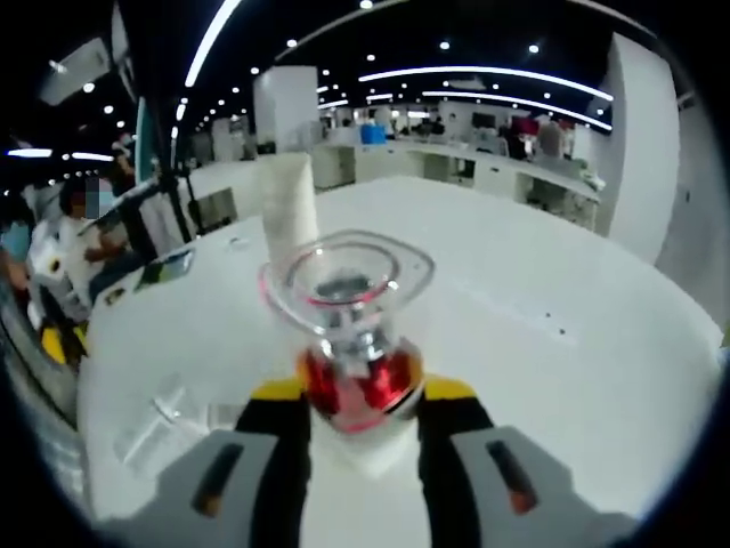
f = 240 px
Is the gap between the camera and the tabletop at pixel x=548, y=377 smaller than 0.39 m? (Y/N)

Y

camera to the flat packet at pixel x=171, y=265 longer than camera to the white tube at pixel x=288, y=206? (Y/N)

Y

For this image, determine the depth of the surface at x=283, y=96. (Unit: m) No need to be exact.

Approximately 3.28 m.

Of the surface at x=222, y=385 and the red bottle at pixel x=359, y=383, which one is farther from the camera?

That's the surface at x=222, y=385.

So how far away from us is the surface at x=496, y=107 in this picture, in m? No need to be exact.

Approximately 3.76 m.

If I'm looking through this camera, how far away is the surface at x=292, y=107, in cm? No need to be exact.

Depth: 349 cm.

